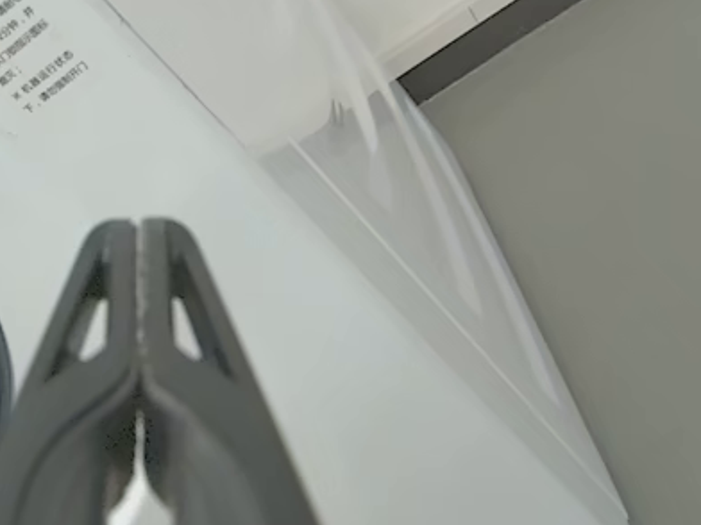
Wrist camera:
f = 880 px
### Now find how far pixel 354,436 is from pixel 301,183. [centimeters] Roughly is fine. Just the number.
14

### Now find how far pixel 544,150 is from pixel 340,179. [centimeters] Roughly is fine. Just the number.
48

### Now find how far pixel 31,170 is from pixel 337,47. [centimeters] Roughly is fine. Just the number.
40

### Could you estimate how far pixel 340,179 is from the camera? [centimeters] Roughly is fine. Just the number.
44

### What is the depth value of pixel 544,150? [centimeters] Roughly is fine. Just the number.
87

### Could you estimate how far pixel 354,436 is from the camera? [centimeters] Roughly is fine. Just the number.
44

